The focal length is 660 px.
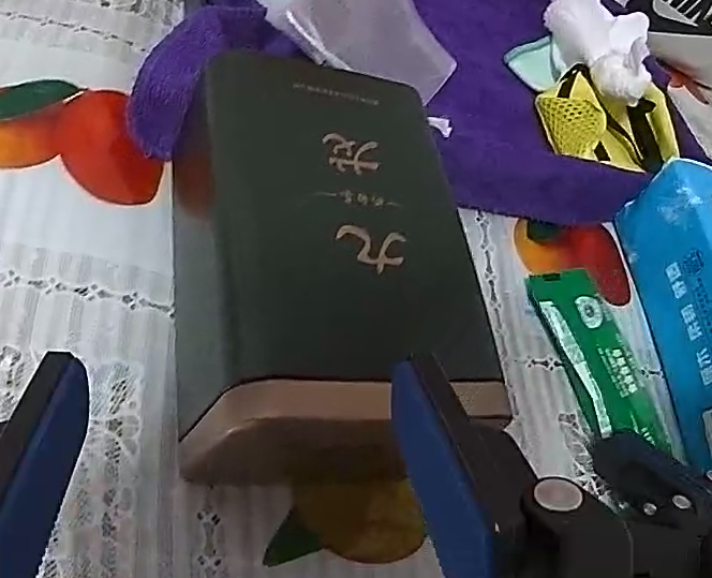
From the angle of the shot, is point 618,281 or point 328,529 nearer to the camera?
point 328,529

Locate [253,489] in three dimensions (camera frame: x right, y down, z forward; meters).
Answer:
(-0.029, 0.062, 0.194)

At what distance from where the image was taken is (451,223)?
197 millimetres

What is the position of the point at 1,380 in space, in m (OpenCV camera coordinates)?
(-0.101, 0.029, 0.171)

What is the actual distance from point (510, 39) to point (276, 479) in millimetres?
336

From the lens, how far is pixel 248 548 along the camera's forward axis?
18.3 cm

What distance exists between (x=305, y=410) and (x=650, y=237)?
0.826 ft

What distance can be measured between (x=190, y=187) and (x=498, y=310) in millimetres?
146

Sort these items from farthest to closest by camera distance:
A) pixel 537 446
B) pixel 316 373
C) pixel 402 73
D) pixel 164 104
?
pixel 402 73, pixel 537 446, pixel 164 104, pixel 316 373

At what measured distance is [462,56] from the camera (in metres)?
0.366

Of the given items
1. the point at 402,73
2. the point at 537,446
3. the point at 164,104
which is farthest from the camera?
the point at 402,73

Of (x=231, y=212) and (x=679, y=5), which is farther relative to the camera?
(x=679, y=5)

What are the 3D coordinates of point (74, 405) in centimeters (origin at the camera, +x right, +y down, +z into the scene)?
(-4.7, 2.1, 10.5)

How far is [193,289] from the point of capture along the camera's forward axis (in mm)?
182

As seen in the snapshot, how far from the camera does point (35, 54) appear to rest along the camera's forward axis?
0.760 feet

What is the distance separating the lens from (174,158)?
22.7cm

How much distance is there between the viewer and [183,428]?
0.568 feet

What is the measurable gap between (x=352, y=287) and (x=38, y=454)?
9.5cm

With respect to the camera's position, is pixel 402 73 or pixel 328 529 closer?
pixel 328 529

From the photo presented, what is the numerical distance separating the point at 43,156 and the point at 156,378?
0.091 meters

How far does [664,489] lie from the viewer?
8.78 inches

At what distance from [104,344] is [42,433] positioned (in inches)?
4.25

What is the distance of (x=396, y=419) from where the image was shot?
0.120m
